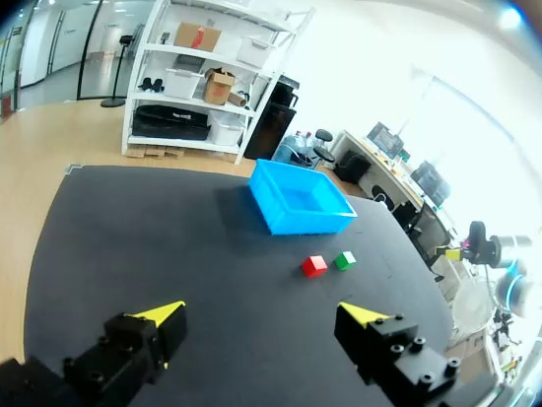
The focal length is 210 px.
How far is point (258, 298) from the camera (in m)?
0.299
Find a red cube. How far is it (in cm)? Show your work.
Pixel: (313, 266)
Edge pixels: (302, 271), (324, 260)
Apparent size = √((324 - 302)² + (271 - 260)²) = 25 px
Real size ≈ 4.6 cm
Distance from the camera = focal length · real size / apparent size = 210 · 4.6 / 25 = 38.6 cm
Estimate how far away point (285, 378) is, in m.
0.225
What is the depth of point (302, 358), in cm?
25.6
